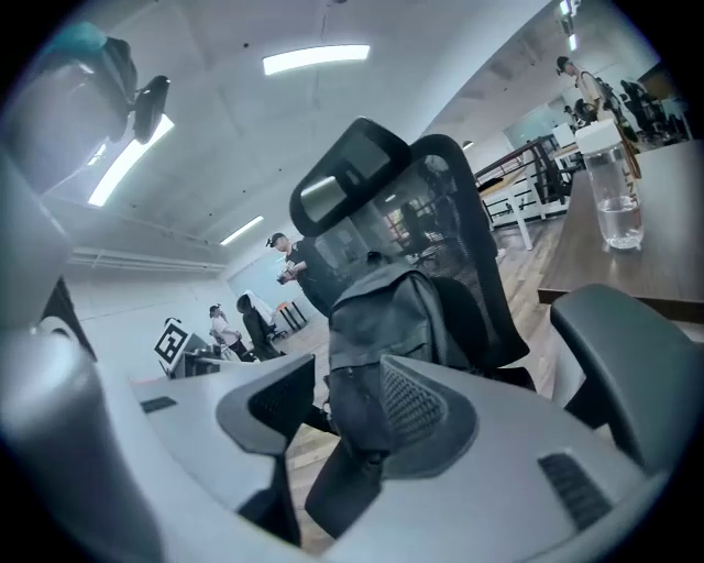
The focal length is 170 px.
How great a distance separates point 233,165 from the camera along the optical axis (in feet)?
8.191

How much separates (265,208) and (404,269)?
5.012m

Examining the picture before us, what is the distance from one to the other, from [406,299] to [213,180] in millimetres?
4172

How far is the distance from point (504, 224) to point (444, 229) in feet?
9.391

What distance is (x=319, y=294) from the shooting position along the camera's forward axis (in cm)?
53.6

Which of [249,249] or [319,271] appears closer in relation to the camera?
[319,271]

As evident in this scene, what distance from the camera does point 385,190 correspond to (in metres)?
0.359

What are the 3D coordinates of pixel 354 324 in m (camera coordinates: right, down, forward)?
(0.004, 0.084, 0.288)

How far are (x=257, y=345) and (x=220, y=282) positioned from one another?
370.5 cm

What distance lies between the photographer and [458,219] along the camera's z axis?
0.277m

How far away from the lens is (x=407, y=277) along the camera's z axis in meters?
0.237

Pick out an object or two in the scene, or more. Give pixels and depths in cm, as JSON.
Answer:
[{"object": "bag", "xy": [385, 318], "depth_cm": 25.5}]

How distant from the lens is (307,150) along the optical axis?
317.5cm

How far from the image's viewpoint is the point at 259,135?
2.233m

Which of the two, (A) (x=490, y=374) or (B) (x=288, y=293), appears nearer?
(A) (x=490, y=374)

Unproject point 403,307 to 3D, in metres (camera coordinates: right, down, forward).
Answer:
(0.073, 0.043, 0.232)

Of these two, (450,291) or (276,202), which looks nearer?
(450,291)

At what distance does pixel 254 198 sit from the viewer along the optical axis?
368.6 cm
